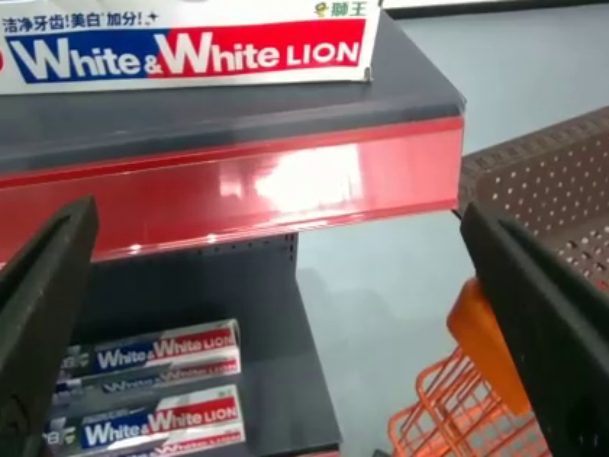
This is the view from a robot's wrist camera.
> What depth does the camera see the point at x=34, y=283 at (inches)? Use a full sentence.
The point at x=34, y=283 sits 3.4 inches from the camera.
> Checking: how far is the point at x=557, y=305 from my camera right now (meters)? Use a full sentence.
The z-distance from the camera to the point at x=557, y=305 is 0.094 meters.
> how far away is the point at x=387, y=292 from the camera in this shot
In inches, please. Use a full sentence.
Along the camera's viewing axis, the point at x=387, y=292 is 46.9 inches out.
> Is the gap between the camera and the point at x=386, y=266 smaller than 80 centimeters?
no
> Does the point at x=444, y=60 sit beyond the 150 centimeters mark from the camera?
yes
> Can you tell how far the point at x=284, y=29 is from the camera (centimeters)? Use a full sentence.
The camera sees the point at x=284, y=29 at a depth of 20.4 centimeters.
